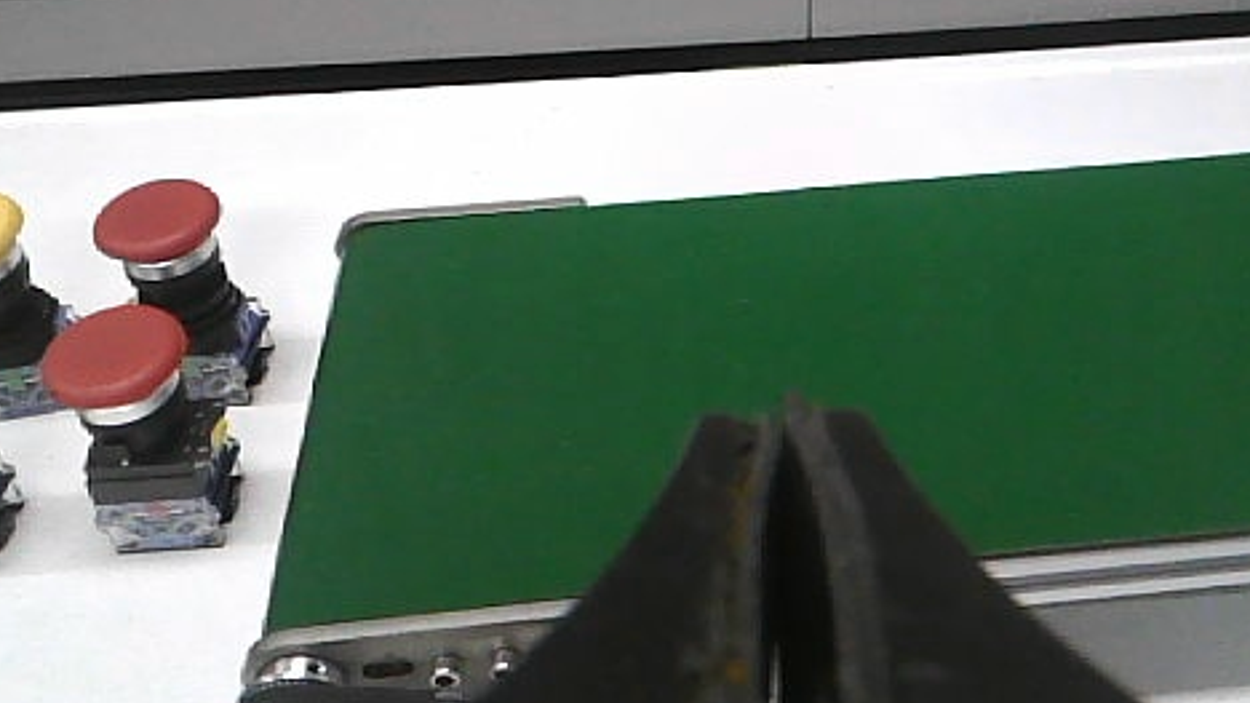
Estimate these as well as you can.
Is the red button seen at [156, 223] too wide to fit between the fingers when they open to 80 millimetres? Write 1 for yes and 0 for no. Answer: 0
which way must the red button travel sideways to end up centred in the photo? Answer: right
